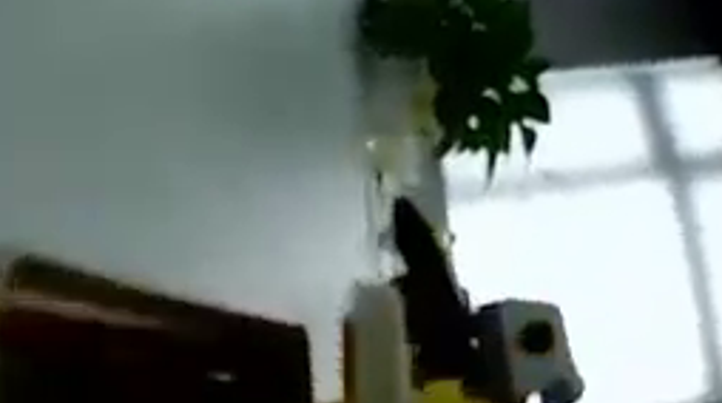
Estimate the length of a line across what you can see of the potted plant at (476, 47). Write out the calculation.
True span ≈ 21.7 cm
Edge pixels: (426, 80), (531, 12)
Span in the image = √((531 − 426)² + (80 − 12)²) = 125 px
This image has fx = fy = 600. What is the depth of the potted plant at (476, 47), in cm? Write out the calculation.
Distance from the camera = focal length × true span / span in the image = 600 × 21.7 / 125 = 104.2 cm
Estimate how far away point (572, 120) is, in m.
2.78
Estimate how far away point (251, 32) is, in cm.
42.0
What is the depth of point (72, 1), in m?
0.18
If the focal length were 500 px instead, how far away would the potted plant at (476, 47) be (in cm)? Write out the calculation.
Distance from the camera = focal length × true span / span in the image = 500 × 21.7 / 125 = 86.8 cm
